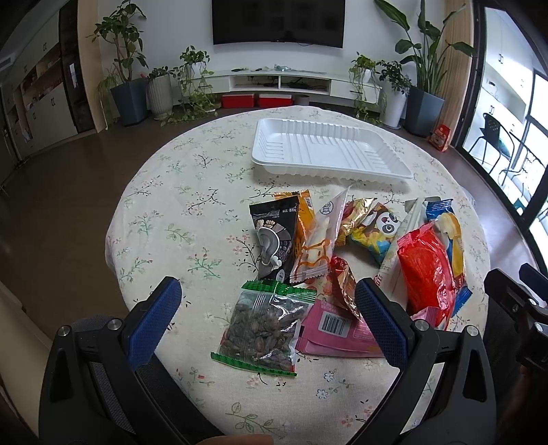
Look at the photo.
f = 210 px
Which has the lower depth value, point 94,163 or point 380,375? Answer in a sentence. Point 380,375 is nearer.
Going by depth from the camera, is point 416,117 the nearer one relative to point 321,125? no
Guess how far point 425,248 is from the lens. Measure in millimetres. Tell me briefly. Roughly 141 mm from the viewpoint.
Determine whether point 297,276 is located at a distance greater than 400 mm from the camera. no
